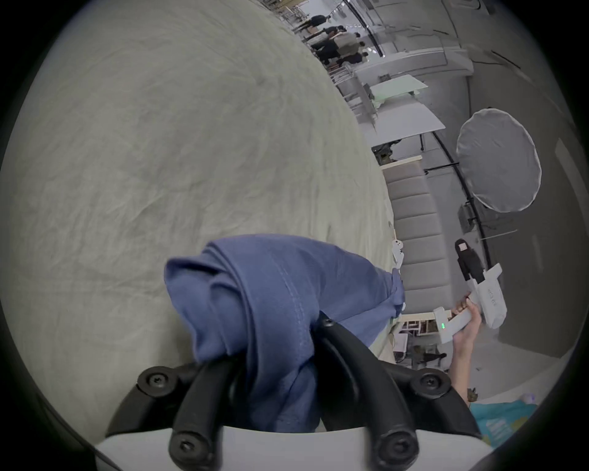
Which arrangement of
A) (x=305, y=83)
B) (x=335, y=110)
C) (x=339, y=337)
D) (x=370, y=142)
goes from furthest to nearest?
(x=370, y=142) > (x=335, y=110) > (x=305, y=83) > (x=339, y=337)

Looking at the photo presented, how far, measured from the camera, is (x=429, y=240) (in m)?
0.915

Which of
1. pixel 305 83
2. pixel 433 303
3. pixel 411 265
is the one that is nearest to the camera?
pixel 305 83

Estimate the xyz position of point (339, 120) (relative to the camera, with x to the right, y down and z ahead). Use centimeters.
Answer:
(12.7, -33.1, 41.9)

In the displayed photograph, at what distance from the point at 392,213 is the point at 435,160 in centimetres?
999.4

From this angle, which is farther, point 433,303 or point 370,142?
point 370,142

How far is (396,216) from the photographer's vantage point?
1096 mm

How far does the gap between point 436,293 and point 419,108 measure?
351.2 centimetres

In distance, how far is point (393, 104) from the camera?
8.756 feet

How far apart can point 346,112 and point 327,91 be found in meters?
0.192

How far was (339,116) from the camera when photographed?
438 mm

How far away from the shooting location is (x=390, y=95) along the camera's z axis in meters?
2.558

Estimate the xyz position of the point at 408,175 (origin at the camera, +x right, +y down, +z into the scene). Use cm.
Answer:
(87.4, -46.4, 111.1)

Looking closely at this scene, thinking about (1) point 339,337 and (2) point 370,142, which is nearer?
(1) point 339,337

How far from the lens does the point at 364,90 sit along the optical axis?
2297mm

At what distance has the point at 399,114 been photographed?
2.435 m

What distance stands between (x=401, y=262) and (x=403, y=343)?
1.828 m

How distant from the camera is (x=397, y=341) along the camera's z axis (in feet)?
6.016

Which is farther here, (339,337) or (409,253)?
(409,253)

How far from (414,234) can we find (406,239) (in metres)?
0.071

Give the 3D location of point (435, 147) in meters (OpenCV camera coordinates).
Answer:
(7.896, -5.019, 6.878)

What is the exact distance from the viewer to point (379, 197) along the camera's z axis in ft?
2.275

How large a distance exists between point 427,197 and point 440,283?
597 millimetres
